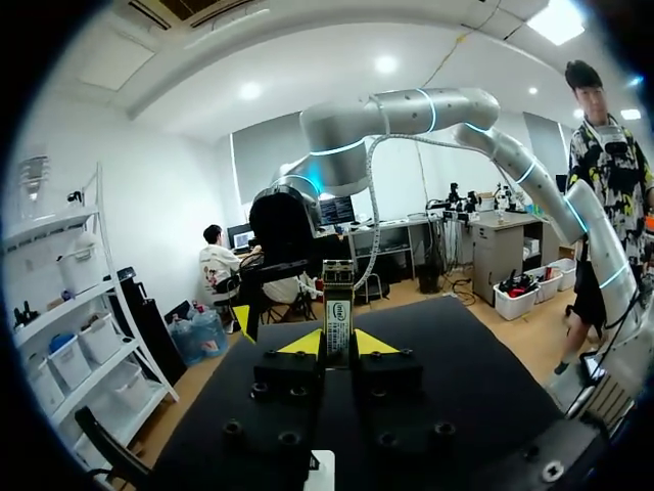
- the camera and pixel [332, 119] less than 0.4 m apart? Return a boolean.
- True
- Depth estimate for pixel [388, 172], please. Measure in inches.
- 109.0 in
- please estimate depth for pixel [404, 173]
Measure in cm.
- 275.2 cm
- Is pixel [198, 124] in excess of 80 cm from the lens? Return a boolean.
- True
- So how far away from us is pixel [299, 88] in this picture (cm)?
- 198.3 cm
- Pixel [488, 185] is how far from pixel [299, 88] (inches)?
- 117.0 in
